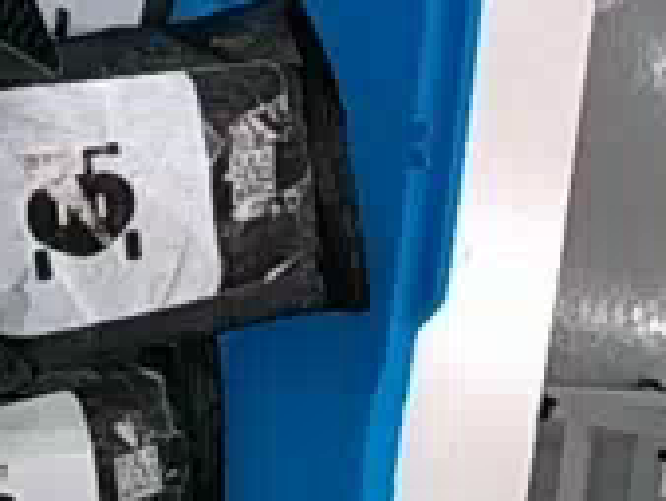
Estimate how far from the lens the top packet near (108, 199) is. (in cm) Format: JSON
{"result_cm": 20.4}
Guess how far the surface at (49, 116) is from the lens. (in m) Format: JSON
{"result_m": 0.196}
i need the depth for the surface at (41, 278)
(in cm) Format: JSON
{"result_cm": 19.7}
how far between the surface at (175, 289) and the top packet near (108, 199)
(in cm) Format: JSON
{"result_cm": 2.8}
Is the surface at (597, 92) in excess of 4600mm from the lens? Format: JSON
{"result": false}
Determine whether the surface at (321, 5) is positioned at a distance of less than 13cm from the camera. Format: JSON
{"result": false}
